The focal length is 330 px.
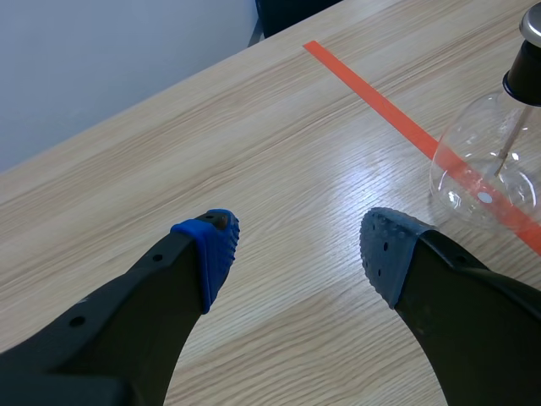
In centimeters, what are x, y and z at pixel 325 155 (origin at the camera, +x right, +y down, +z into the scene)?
(5.6, -5.8, 35.2)

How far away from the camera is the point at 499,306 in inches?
2.97

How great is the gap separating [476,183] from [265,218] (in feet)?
0.64

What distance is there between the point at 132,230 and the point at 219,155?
0.13 m

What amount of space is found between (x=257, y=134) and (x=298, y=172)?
3.25 inches

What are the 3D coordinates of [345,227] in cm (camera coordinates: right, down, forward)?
(6.5, 1.6, 30.1)

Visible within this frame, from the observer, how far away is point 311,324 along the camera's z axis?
26.2 centimetres

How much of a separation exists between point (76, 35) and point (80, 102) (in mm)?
135

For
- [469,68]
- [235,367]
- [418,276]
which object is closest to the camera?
[418,276]

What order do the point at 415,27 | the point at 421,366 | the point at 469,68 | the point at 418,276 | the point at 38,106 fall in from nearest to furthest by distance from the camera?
the point at 418,276 < the point at 421,366 < the point at 469,68 < the point at 415,27 < the point at 38,106

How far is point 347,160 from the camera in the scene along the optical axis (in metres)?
0.34

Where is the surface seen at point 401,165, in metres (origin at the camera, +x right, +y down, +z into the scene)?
(0.125, -0.044, 0.323)

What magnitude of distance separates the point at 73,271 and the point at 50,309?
41 millimetres

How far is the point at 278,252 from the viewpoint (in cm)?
30.4

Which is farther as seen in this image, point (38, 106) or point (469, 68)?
point (38, 106)

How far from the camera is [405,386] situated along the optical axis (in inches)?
8.85

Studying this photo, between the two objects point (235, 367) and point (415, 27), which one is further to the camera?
point (415, 27)

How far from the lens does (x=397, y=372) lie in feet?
0.76

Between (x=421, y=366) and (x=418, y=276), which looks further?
(x=421, y=366)

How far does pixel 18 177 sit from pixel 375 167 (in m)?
0.49

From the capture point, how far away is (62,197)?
0.42 metres

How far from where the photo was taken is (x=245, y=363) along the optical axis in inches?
10.18

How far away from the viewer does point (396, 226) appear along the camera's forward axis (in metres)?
0.12
